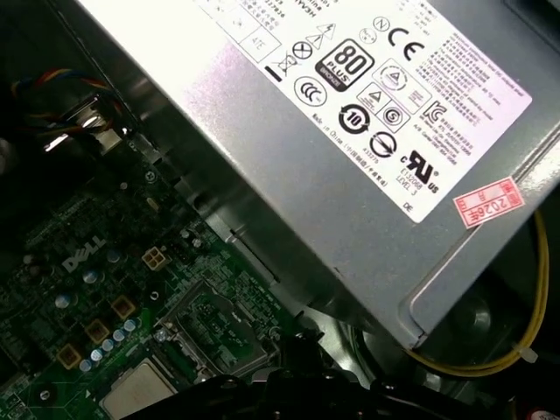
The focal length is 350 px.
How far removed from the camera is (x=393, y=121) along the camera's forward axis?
2.95 inches

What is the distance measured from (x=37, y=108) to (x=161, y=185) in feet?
0.247

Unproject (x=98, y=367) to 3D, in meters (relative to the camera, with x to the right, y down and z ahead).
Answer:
(-0.100, 0.084, 0.188)

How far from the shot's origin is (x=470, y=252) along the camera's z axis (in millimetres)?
71

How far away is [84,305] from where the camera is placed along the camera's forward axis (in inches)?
7.63

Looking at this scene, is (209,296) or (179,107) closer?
(179,107)

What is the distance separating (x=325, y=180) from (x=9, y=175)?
13.5 cm

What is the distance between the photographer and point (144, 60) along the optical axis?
73 mm

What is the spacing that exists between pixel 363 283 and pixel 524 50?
0.225ft

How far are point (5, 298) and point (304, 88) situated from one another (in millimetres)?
211

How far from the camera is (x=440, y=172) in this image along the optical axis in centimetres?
7.4

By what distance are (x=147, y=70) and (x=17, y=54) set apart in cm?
9.1

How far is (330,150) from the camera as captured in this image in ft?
0.238

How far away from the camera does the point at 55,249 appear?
0.652 feet

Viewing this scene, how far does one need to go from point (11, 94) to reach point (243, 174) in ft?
0.403

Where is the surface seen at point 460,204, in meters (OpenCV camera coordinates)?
(0.038, -0.002, 0.073)

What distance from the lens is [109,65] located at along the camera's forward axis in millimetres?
109

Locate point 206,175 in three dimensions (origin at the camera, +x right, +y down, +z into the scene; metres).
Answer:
(-0.025, -0.013, 0.119)

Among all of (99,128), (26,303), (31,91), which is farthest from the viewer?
(26,303)

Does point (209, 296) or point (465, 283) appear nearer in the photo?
point (465, 283)

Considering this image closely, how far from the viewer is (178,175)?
218 millimetres

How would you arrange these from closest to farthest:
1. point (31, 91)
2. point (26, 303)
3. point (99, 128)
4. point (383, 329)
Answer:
point (383, 329), point (31, 91), point (99, 128), point (26, 303)

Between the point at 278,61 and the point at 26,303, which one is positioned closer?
the point at 278,61
